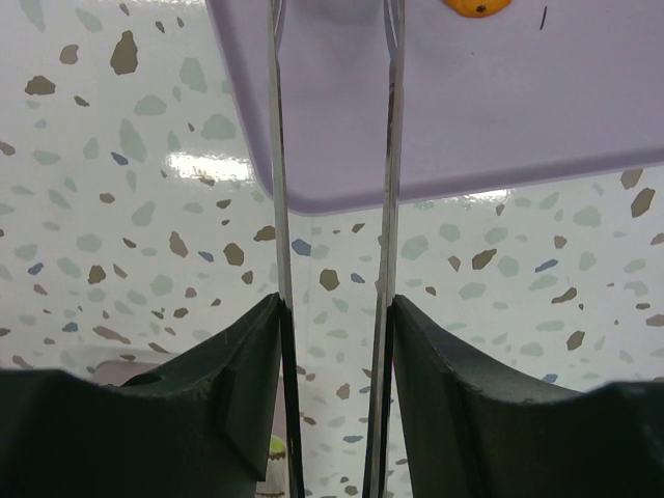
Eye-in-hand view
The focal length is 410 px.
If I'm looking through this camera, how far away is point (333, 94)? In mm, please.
In camera coordinates, point (333, 94) has a depth of 234 millimetres.
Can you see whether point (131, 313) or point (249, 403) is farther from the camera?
Ranking point (131, 313) and point (249, 403) by depth, the farther comes out as point (131, 313).
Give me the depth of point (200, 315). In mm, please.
Along the camera's viewing axis, point (200, 315) is 324 millimetres out.
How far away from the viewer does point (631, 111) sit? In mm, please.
The distance between the lens and point (631, 111) is 232 millimetres.
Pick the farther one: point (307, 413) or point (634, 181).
Between point (307, 413) and point (634, 181), the object deeper in the scene is point (307, 413).
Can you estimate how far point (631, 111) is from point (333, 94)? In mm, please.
The direct distance between point (333, 94) and point (631, 111) works out to 172 millimetres.
